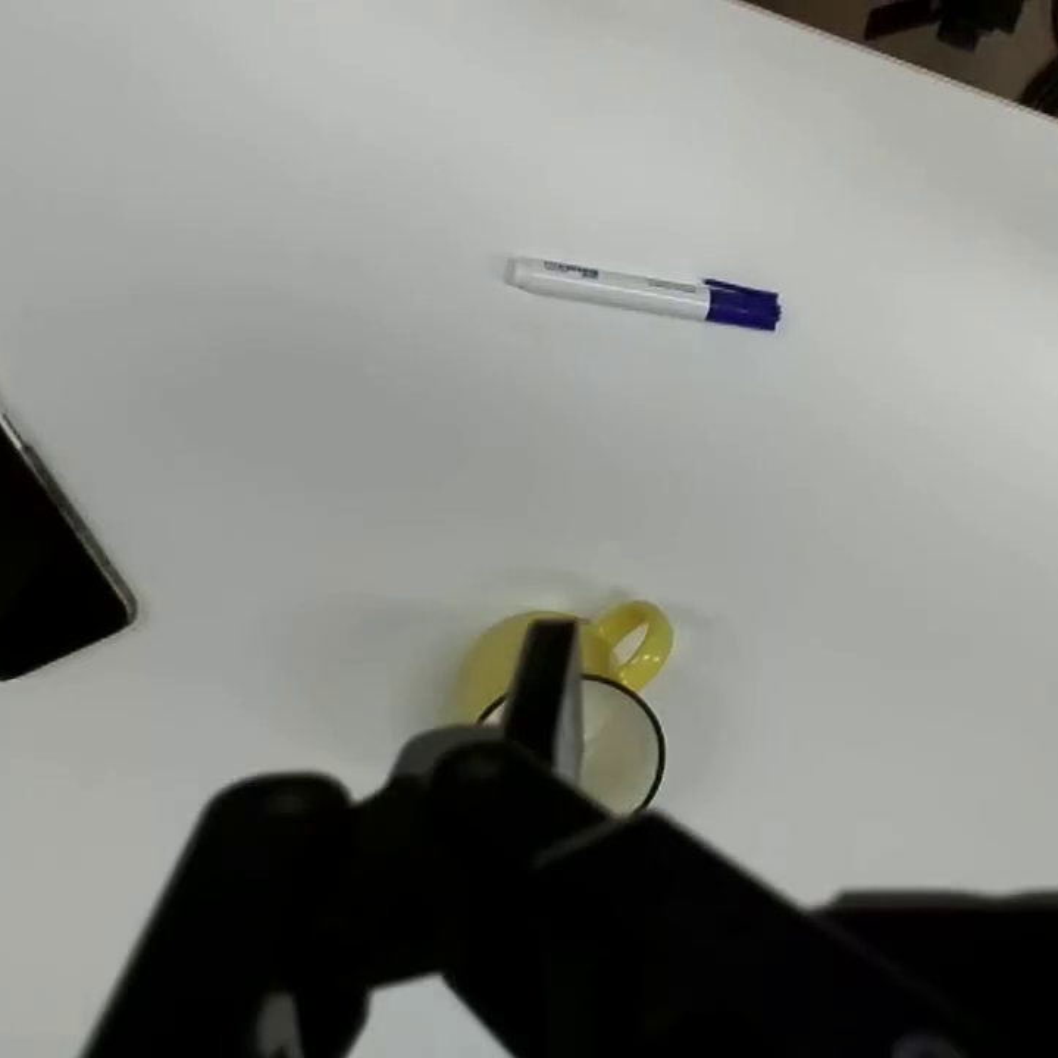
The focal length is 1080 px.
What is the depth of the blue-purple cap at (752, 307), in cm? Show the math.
Actual size: about 3.7 cm
Opposite edges: (710, 300), (781, 312)
Apparent size = sqrt((781 - 710)^2 + (312 - 300)^2) = 72 px
Distance = focal length * actual size / apparent size = 1080 * 3.7 / 72 = 55.5 cm
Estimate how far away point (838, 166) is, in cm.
52.4
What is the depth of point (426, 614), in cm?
55.4
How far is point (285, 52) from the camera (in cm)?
45.3
